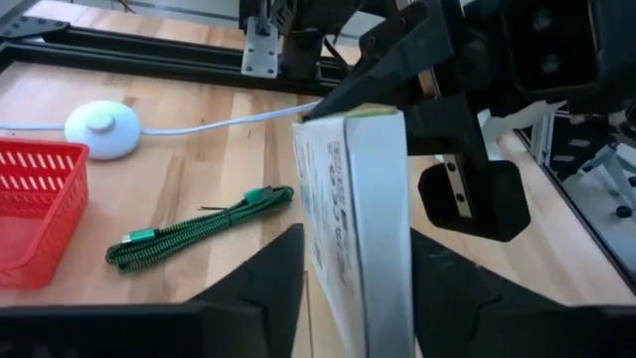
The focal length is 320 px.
- how far is the hand from the red basket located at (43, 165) at the finger tips
Give it in centimetres.
- 29.5cm
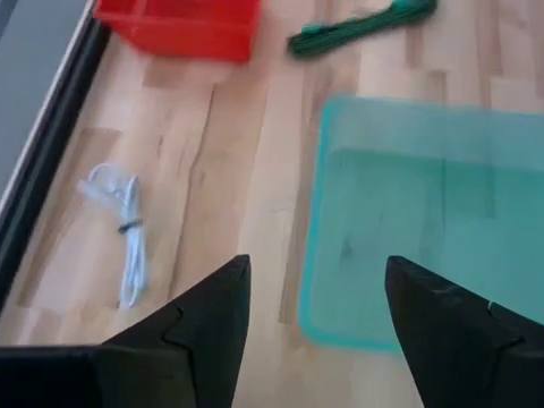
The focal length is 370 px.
- how far is the hand from the red basket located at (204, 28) at the finger tips
Give it in centimetres.
- 30.0cm
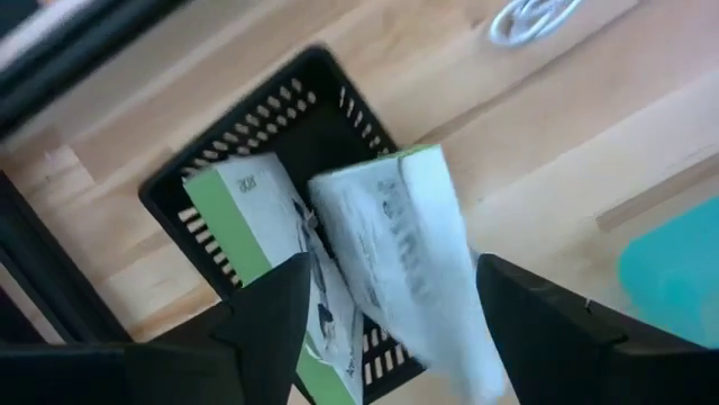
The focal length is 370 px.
- how far is the hand from the small black slotted basket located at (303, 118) at the finger tips
Give it in centimetres.
- 12.9cm
